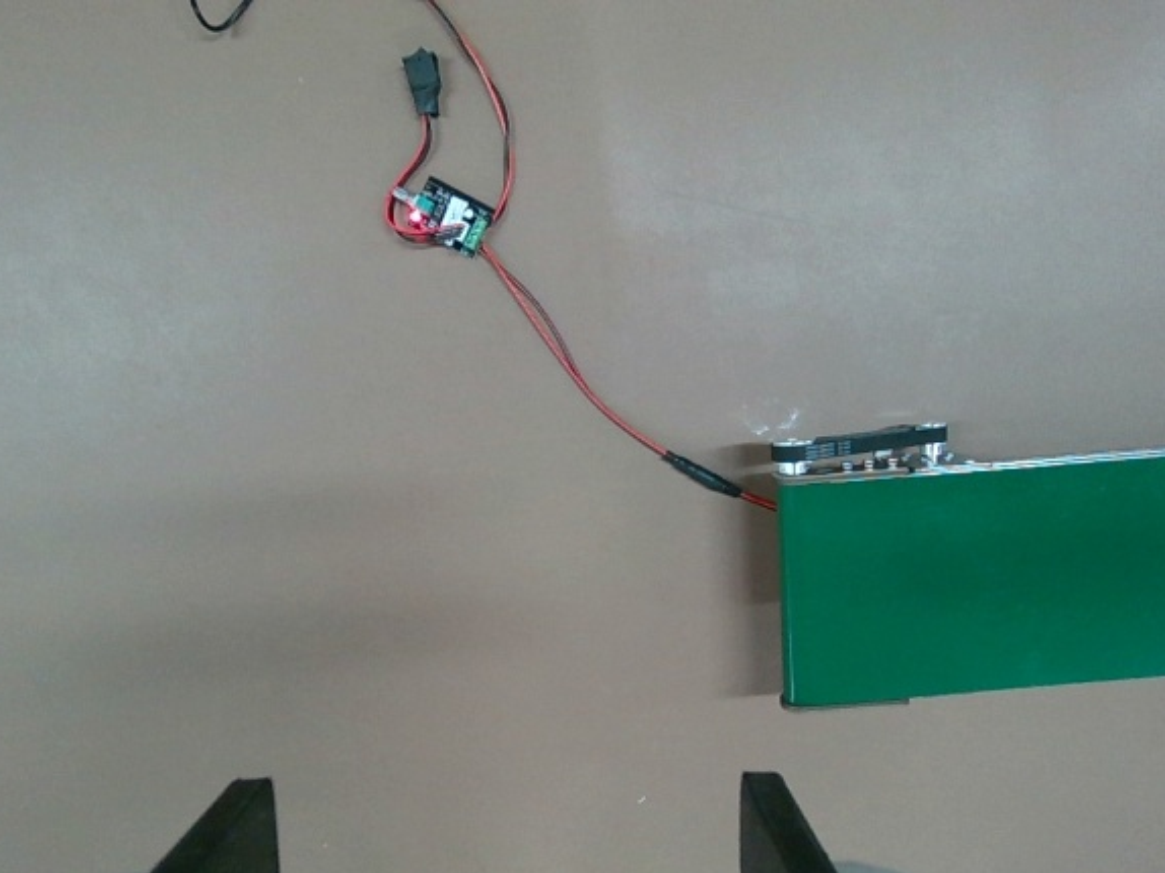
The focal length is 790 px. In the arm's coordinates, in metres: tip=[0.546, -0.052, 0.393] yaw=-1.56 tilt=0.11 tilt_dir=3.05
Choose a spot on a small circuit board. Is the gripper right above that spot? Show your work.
Small circuit board: at (445, 208)
Spot straight below the gripper: (554, 472)
Gap right in the image ~ -0.068 m
Gap up in the image ~ 0.179 m
Image right, in the arm's axes = (cos(yaw), sin(yaw)) = (cos(-1.56), sin(-1.56)) = (0.011, -1.000)
Image up, in the arm's axes = (-sin(yaw), cos(yaw)) = (1.000, 0.011)
Move = gap right * image right + gap up * image up = -0.068 * (0.011, -1.000) + 0.179 * (1.000, 0.011) = (0.178, 0.070) m
Target = tip + move = (0.546, -0.052) + (0.178, 0.070) = (0.724, 0.018) m
Length of the move = sqrt(0.178**2 + 0.070**2) = 0.191 m
Lined up (within 0.02 m)? 0.191 >= 0.02, so no
